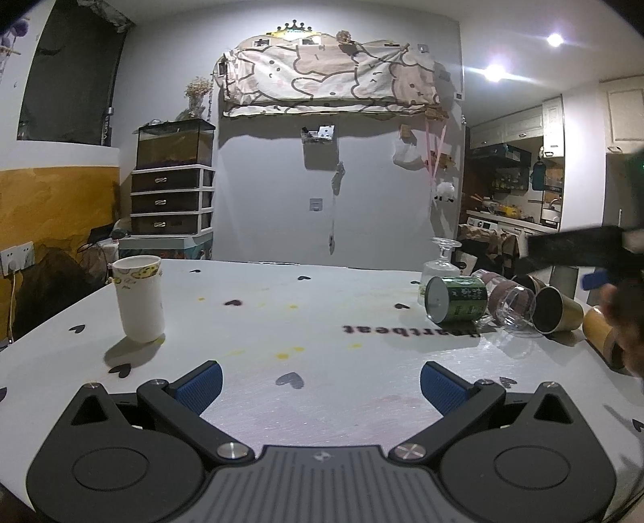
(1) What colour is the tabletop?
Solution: The tabletop is mostly white.
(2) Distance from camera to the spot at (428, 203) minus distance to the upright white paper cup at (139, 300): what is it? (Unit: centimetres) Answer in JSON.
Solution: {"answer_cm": 94}
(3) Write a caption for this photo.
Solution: A gripper hovers over a white table with cups and containers in a home interior.
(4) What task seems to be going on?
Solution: Handling cups on a table
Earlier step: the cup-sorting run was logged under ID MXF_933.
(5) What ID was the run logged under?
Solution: The run was logged under ID MXF_933.
